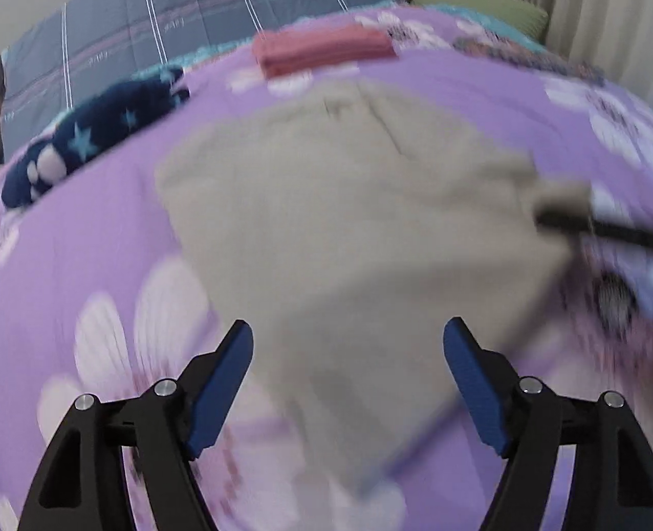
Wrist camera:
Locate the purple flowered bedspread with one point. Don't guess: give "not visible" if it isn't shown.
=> 99,216
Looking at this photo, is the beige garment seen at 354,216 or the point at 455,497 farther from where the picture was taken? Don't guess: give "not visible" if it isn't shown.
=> beige garment seen at 354,216
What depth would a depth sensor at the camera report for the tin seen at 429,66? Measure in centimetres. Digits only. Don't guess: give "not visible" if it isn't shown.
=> not visible
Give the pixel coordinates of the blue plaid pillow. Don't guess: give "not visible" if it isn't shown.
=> 201,17
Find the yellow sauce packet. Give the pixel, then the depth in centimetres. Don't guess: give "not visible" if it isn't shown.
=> not visible
